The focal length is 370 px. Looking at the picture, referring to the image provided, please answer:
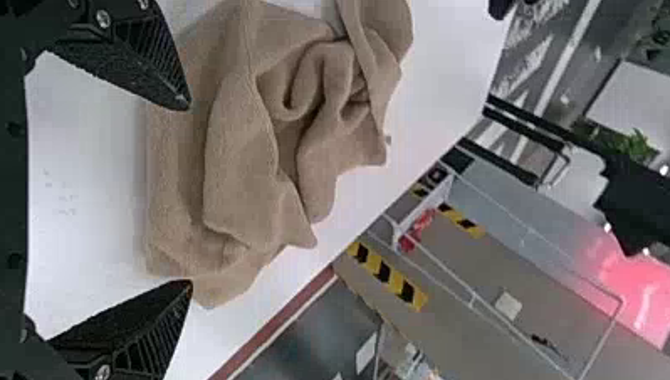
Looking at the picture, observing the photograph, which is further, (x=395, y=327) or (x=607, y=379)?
(x=395, y=327)

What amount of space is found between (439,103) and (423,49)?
6.29 inches

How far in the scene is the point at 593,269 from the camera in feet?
7.120

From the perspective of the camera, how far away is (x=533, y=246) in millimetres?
2299

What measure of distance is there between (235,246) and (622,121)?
25.274ft

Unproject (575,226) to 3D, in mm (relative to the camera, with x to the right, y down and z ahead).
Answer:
(1535, 232, 2323)

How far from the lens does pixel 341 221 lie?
2.020ft

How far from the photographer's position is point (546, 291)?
85.46 inches

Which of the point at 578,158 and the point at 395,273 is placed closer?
the point at 395,273

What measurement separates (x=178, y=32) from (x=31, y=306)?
9.42 inches

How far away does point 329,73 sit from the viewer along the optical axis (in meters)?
0.339

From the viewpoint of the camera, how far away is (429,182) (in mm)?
2674

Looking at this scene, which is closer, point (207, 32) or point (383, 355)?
point (207, 32)

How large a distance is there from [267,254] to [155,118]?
0.226 meters

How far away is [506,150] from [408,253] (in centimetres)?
373.5

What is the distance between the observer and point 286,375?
12.851 feet

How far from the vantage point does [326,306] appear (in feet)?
11.868

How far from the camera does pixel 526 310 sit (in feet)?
6.984

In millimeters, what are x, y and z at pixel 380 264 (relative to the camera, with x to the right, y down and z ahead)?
(289, 480, 2340)

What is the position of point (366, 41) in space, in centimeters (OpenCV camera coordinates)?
(3.0, -14.2, 34.9)

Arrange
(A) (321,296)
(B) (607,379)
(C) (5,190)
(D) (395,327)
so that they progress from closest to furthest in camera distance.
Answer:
(C) (5,190) → (B) (607,379) → (D) (395,327) → (A) (321,296)

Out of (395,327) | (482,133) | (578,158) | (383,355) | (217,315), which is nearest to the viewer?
(217,315)

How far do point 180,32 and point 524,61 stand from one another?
14.073 feet
